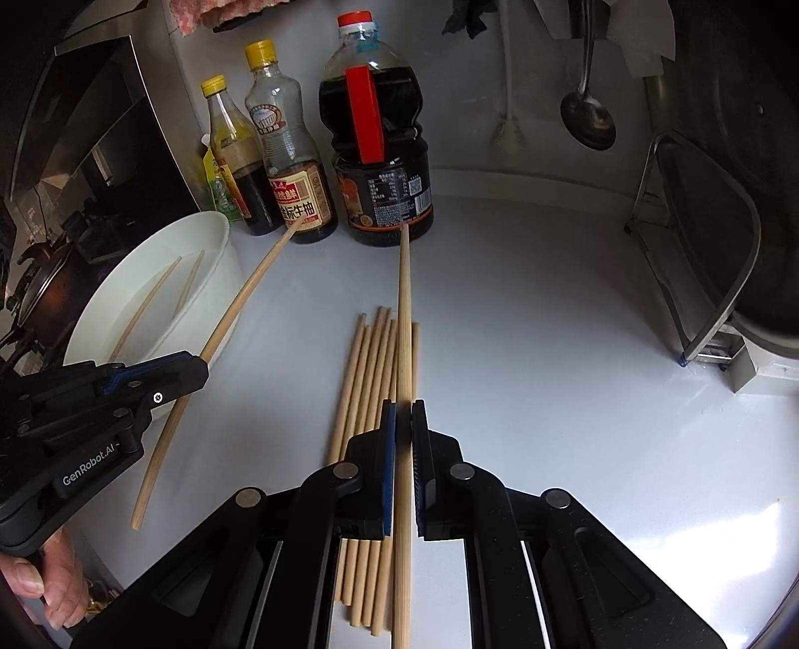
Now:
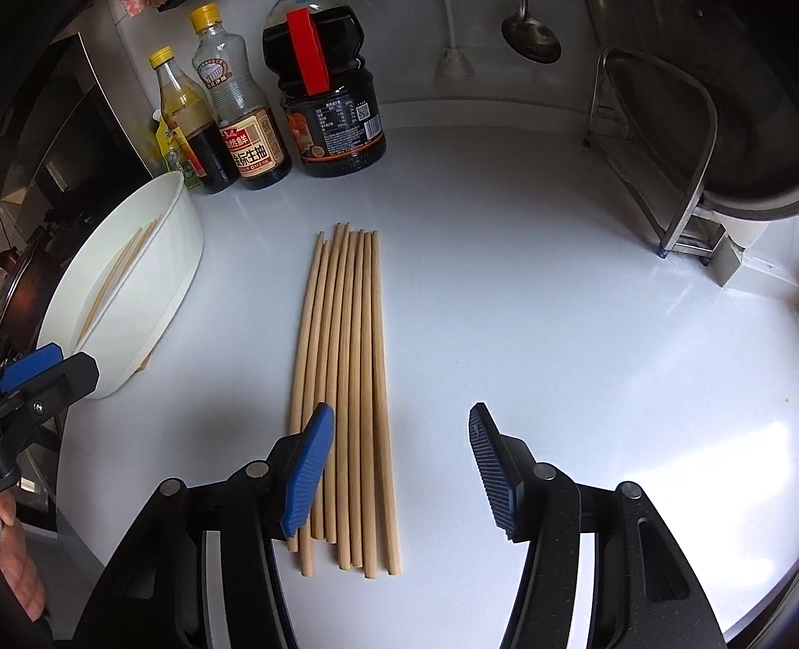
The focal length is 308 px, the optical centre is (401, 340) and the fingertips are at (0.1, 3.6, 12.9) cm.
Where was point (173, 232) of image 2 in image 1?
[218, 272]
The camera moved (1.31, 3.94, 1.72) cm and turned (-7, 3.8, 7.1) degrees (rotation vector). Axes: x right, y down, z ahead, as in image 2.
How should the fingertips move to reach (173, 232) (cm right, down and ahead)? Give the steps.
In image 1: (218, 272)
Lens distortion: too large to triangulate
Depth ~ 20.2 cm
Right of the camera ~ -20.0 cm
Down from the camera ~ -9.4 cm
From the fingertips = (right, down, depth) - fingertips = (-20.0, -9.4, 20.2) - (0.1, 3.6, 12.9) = (-20.1, -13.0, 7.3) cm
Would the fingertips close on that exact spot? no
